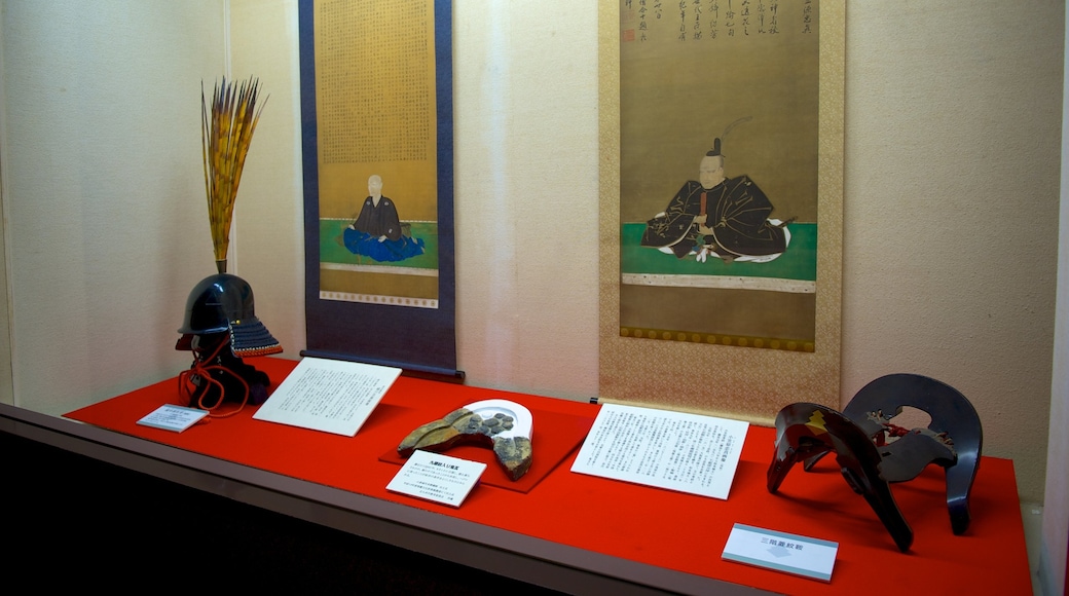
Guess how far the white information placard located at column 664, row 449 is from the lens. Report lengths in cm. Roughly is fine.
202 cm

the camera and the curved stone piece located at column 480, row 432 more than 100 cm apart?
yes

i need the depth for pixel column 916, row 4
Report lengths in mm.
2030 mm

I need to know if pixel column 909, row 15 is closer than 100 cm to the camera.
no

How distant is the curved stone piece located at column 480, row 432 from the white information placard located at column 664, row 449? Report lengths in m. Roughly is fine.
0.41 m

